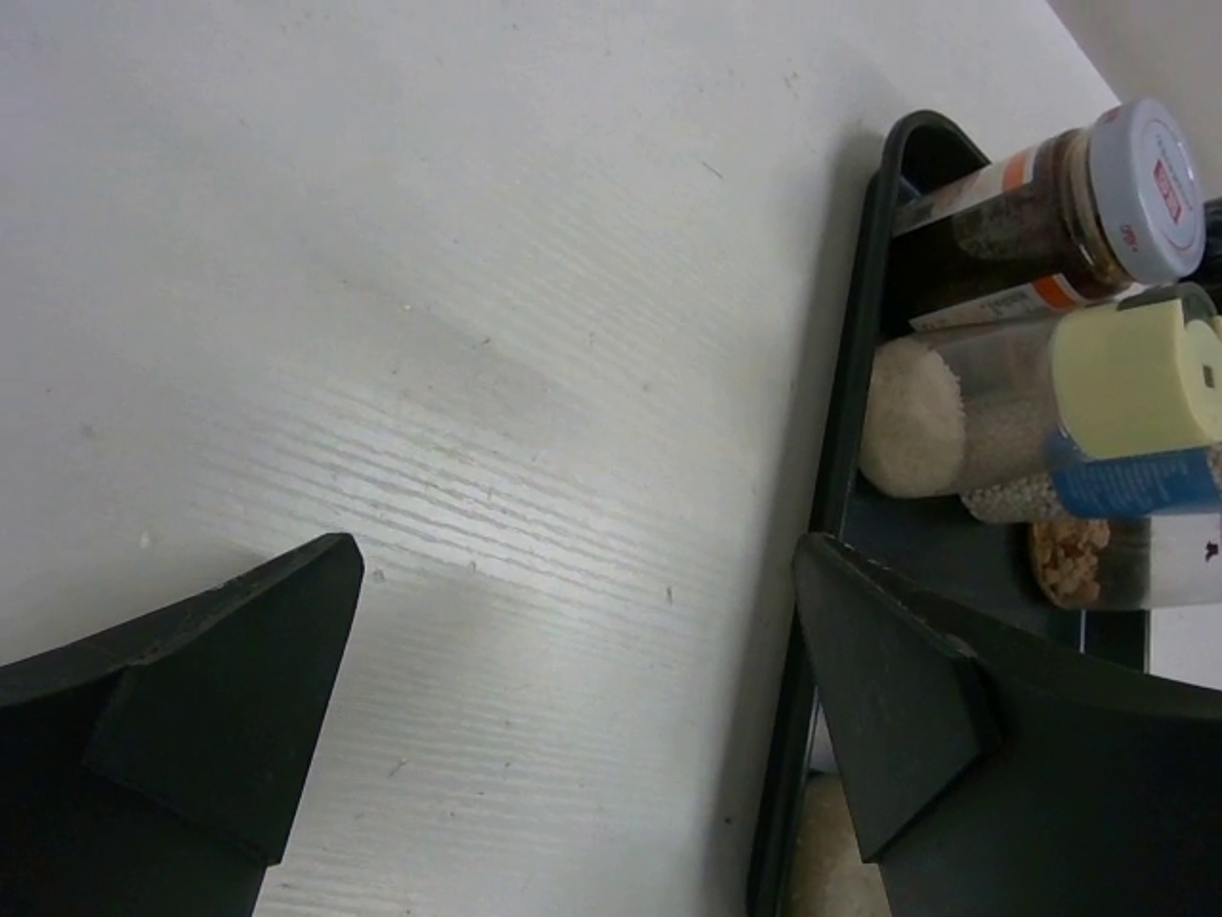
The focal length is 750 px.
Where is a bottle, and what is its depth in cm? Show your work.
Position in the image: (982, 405)
Opposite edges: (1026, 320), (1052, 468)
Size in pixels = √((1052 - 1026)² + (468 - 320)²) = 150 px
Real size ≈ 4.9 cm
Depth = focal length × real size / size in pixels = 750 × 4.9 / 150 = 24.5 cm
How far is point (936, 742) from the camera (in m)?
0.086
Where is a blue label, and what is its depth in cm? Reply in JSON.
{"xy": [1169, 482], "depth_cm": 25.9}
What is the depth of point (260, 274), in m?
0.173
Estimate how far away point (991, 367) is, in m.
0.243
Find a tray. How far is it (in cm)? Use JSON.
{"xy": [927, 539], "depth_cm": 30.8}
